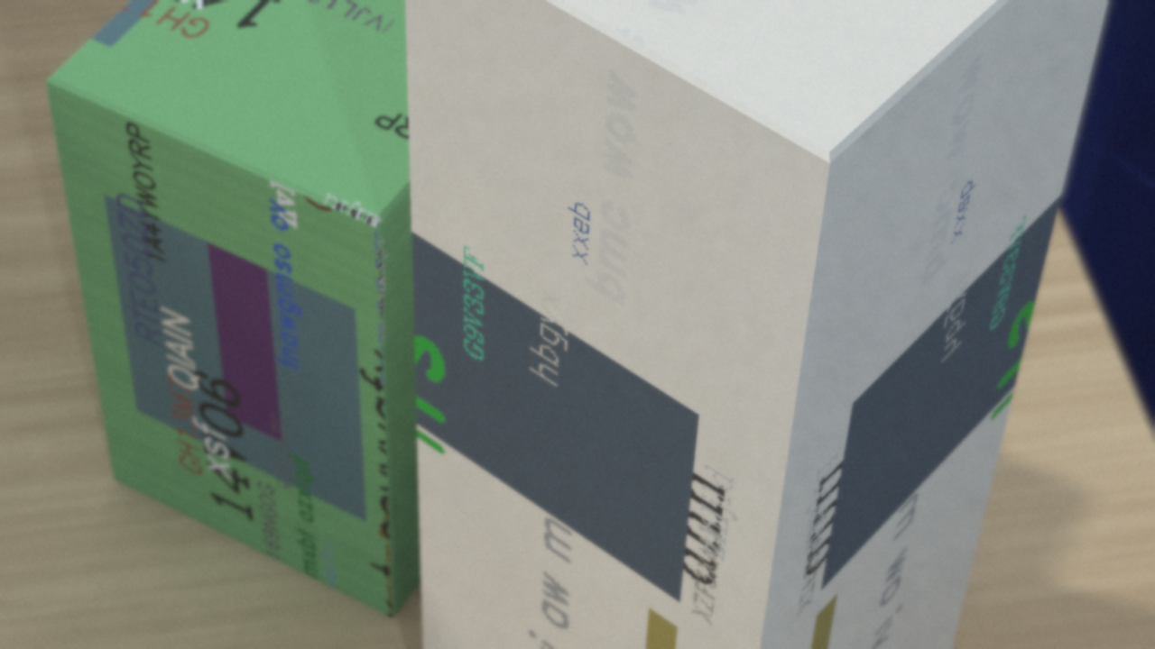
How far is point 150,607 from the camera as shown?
499mm

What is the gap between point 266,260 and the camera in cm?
43.8

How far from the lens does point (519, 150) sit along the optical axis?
355 millimetres

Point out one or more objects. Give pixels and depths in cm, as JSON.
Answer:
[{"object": "box", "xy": [254, 273], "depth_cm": 44.3}]

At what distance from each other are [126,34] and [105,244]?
0.040 m

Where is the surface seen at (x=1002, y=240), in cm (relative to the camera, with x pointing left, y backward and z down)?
(-6.3, -38.3, -1.3)

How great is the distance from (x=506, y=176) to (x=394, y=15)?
0.097 m

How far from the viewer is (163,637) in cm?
49.4

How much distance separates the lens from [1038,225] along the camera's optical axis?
1.291 feet

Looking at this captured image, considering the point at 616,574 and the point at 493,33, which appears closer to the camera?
the point at 493,33

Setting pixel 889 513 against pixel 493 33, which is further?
pixel 889 513

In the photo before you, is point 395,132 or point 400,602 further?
point 400,602

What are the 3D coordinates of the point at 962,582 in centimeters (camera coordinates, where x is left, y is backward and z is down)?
(-7.0, -46.8, 4.7)

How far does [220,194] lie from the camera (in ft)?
1.417

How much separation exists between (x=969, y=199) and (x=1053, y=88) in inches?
0.82

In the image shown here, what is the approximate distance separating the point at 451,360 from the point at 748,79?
0.096m

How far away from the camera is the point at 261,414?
0.472 m

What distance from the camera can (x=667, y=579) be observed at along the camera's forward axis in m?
0.396
